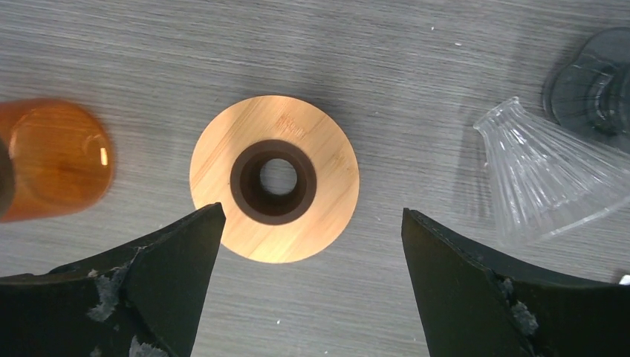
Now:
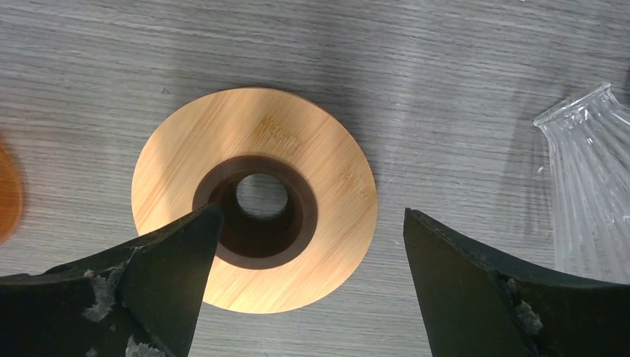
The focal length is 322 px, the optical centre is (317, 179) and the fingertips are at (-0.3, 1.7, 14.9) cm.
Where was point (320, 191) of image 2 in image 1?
[319, 167]
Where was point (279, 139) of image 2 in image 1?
[292, 129]
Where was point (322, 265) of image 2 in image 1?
[318, 224]
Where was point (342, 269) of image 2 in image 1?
[333, 229]
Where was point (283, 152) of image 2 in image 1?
[294, 138]
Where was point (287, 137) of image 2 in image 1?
[297, 128]
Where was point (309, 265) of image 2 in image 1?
[309, 224]
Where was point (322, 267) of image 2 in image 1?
[319, 226]
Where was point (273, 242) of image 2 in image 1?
[284, 207]
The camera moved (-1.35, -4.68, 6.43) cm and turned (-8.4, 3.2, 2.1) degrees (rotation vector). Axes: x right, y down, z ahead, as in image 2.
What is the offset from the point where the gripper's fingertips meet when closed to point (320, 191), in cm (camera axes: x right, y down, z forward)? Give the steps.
Match in image 1: (319, 167)
Lens distortion: small
Corrected for the turn = (319, 167) rotated by (8.4, -3.2, -2.1) degrees = (300, 119)
Shift in y = 119 - 191 = -72 px
Pixels from centre = 119 - 179 = -60 px
Depth = (focal length * move down - pixels from centre * move ahead) / shift = (322 * (-4.68) - (-60) * 6.43) / (-72) = (-1506.96 - (-385.8)) / (-72) = -1121.16 / (-72) = 15.6 cm
Right of the camera = (x - centre x) * depth / focal length = (320 - 317) * 15.6 / 322 = 0.1 cm
Down from the camera = (y - centre y) * depth / focal length = (191 - 179) * 15.6 / 322 = 0.6 cm
Offset = (right, down, depth) - fingertips = (0.1, 0.6, 15.6) - (-0.3, 1.7, 14.9) = (0.4, -1.1, 0.7) cm
Between the fingers? maybe
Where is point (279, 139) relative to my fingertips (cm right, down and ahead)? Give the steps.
Match in image 1: (292, 129)
Lens distortion: small
Corrected for the turn = (292, 129) rotated by (8.4, -3.2, -2.1) degrees = (270, 80)
Shift in y = 80 - 139 = -59 px
Pixels from centre = 80 - 179 = -99 px
Depth = (focal length * move down - pixels from centre * move ahead) / shift = (322 * (-4.68) - (-99) * 6.43) / (-59) = (-1506.96 - (-636.57)) / (-59) = -870.39 / (-59) = 14.8 cm
Right of the camera = (x - centre x) * depth / focal length = (279 - 317) * 14.8 / 322 = -1.7 cm
Down from the camera = (y - centre y) * depth / focal length = (139 - 179) * 14.8 / 322 = -1.8 cm
Offset = (right, down, depth) - fingertips = (-1.7, -1.8, 14.8) - (-0.3, 1.7, 14.9) = (-1.4, -3.5, -0.1) cm
Between the fingers? no
